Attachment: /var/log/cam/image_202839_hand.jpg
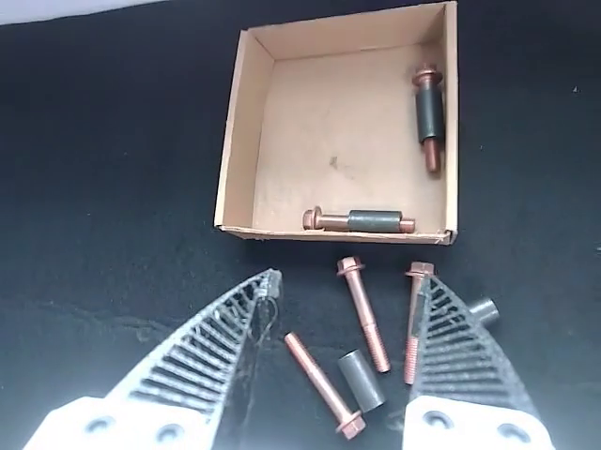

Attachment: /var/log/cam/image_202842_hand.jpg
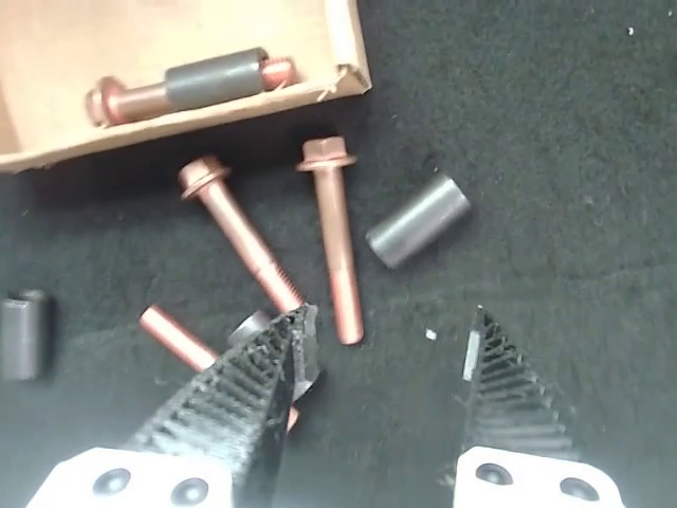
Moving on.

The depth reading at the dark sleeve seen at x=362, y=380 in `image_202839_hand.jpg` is 26.6 cm.
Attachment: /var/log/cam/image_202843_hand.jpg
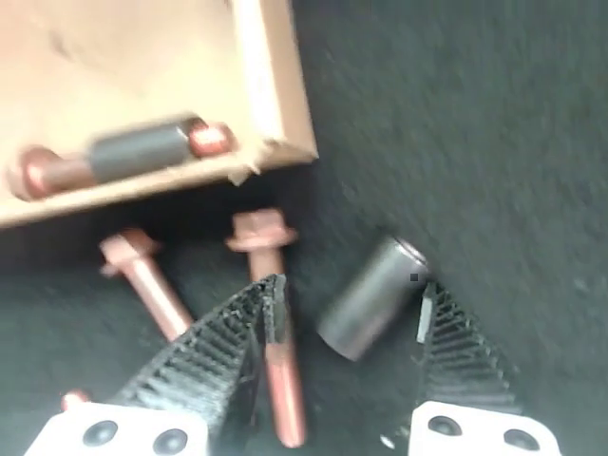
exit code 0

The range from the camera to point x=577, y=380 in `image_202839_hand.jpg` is 23.9 cm.
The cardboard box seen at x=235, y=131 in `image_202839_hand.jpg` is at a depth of 30.2 cm.
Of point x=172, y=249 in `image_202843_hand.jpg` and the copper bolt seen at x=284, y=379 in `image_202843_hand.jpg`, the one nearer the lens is the copper bolt seen at x=284, y=379 in `image_202843_hand.jpg`.
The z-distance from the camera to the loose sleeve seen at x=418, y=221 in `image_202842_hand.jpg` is 16.3 cm.
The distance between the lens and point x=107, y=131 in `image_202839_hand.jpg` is 41.2 cm.
